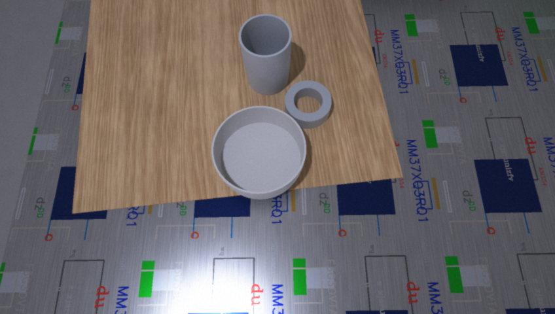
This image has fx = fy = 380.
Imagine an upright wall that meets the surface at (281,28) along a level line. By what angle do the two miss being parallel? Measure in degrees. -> 0 deg
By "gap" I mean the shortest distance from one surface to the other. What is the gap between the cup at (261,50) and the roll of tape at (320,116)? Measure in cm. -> 1.1 cm
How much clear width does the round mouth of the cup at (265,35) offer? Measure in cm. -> 4.9 cm
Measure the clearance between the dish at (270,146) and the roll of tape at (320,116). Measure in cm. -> 0.9 cm
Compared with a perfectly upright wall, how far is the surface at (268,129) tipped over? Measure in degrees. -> 90 deg
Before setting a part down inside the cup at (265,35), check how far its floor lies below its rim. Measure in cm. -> 7.5 cm
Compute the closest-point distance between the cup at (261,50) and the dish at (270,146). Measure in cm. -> 3.1 cm
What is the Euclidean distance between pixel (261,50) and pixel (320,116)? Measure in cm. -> 10.6 cm
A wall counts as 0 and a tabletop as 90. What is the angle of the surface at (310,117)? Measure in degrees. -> 89 deg
